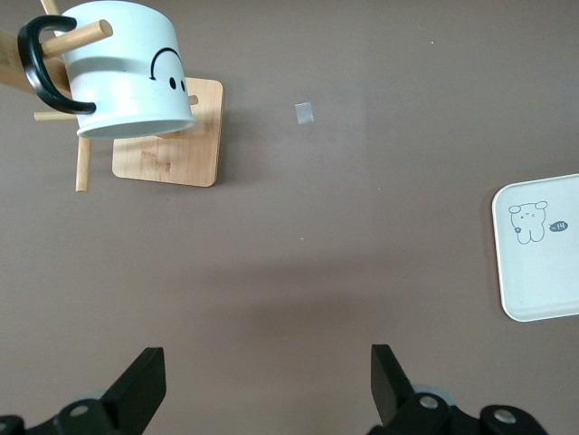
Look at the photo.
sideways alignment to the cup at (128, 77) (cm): 11.0 to the left
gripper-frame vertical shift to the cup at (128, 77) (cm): 15.9 up
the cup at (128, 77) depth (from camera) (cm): 25.5
